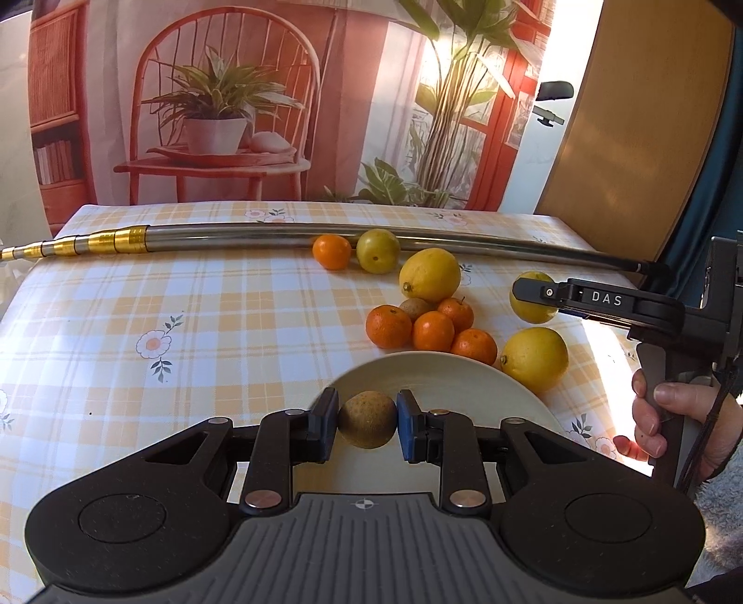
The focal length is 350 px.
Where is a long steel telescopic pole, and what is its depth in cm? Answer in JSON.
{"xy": [260, 235], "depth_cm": 35.2}
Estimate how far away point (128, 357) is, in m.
0.228
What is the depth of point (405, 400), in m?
0.130
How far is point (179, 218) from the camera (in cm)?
39.2
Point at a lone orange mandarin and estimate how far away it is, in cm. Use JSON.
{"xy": [331, 251], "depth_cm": 34.4}
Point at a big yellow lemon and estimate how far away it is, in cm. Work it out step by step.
Position in the image: (430, 274)
Opposite edges: (402, 267), (459, 282)
Span in the image = √((459 - 402)² + (282 - 267)²) = 59 px
Physical span ≈ 5.6 cm
Depth = focal length · physical span / span in the image = 350 · 5.6 / 59 = 33.2 cm
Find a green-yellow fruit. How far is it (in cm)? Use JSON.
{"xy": [377, 251], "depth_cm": 34.1}
